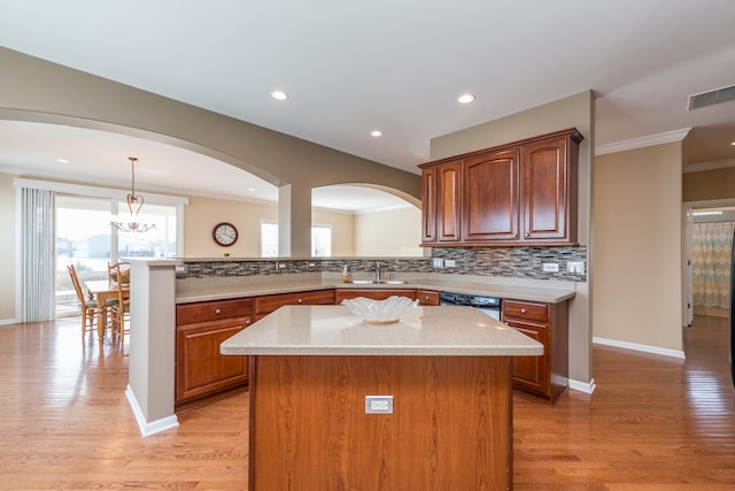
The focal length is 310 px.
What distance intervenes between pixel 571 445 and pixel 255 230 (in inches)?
311

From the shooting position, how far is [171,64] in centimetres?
240

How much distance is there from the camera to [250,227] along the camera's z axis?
8289 mm

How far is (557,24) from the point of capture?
1.93 metres

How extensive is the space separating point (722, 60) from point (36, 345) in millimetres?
7557

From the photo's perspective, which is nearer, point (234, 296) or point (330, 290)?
point (234, 296)

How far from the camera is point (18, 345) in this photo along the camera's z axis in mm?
3973

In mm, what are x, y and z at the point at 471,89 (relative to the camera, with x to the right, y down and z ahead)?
(917, -1378, 2746)

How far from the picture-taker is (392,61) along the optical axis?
2352 mm

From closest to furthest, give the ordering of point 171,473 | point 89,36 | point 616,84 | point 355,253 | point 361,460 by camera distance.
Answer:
point 361,460 < point 171,473 < point 89,36 < point 616,84 < point 355,253

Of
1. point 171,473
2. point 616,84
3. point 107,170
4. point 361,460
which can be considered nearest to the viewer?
point 361,460

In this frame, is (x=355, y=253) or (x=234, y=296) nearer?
(x=234, y=296)

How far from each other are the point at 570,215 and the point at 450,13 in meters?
1.85

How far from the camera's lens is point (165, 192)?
6.80 m

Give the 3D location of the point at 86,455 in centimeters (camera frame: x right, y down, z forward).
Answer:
(-170, 127, 188)

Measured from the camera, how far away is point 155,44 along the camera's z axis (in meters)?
2.16

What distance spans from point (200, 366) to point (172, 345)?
29 cm

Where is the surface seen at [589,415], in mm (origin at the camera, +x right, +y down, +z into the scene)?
(1678, 1283, 2350)

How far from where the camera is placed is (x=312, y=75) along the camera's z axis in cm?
256

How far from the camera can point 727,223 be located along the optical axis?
5.91 metres

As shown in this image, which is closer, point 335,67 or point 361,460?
point 361,460

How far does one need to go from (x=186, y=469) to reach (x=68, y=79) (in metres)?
2.93

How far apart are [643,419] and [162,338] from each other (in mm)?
3535
